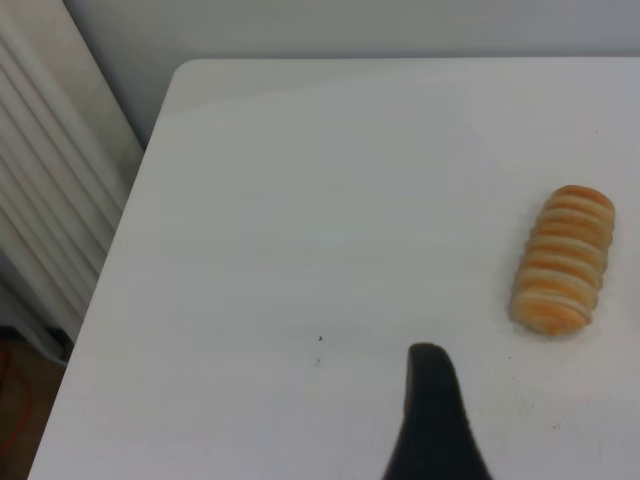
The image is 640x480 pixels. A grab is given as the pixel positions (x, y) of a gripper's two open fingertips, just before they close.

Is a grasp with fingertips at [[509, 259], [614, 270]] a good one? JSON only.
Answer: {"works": true}

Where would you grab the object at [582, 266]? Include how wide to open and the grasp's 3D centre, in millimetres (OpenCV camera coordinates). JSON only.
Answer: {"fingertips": [[511, 250], [615, 277]], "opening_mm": 86, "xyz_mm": [205, 14, 538]}

